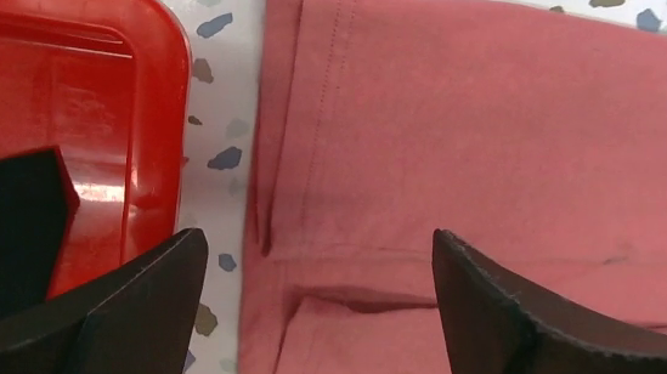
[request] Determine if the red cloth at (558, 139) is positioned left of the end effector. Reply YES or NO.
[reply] NO
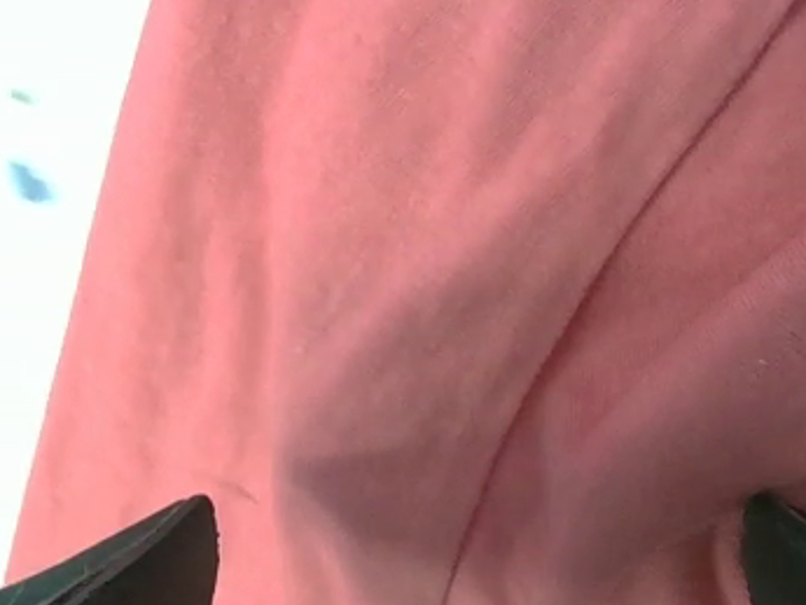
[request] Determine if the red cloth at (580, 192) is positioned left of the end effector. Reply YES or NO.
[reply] NO
